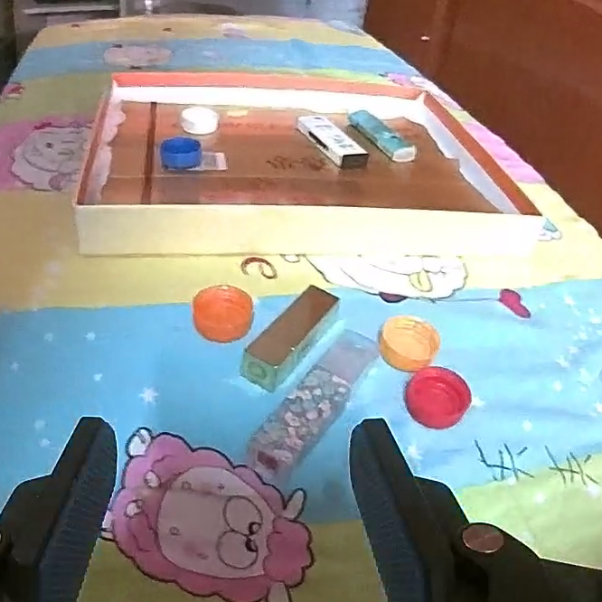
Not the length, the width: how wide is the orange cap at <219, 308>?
Approximately 3.0 cm.
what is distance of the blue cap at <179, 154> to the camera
Approximately 39.2 cm.
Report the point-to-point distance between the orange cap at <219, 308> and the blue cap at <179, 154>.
Approximately 15.9 cm.
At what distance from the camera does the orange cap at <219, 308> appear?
Approximately 27.8 cm.
